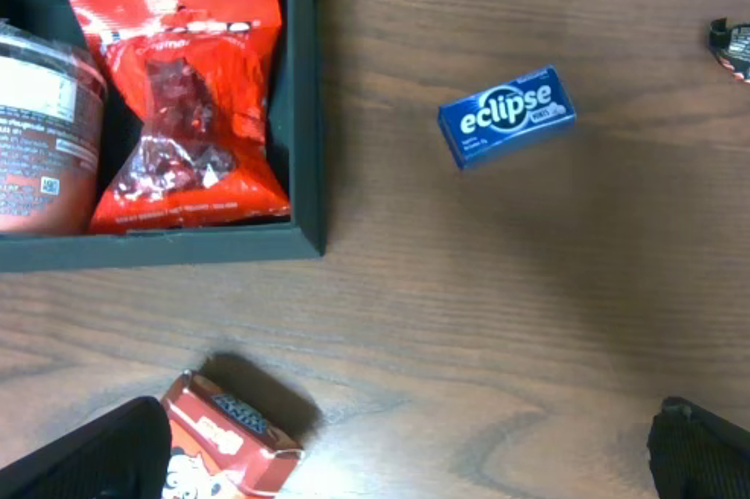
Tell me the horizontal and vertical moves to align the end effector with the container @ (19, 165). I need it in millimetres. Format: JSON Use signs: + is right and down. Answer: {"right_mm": -188, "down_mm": -13}
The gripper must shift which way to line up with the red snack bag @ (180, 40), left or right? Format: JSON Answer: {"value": "left"}
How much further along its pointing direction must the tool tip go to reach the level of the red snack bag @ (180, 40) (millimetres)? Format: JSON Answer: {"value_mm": 228}
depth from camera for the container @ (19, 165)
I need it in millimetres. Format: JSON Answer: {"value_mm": 235}
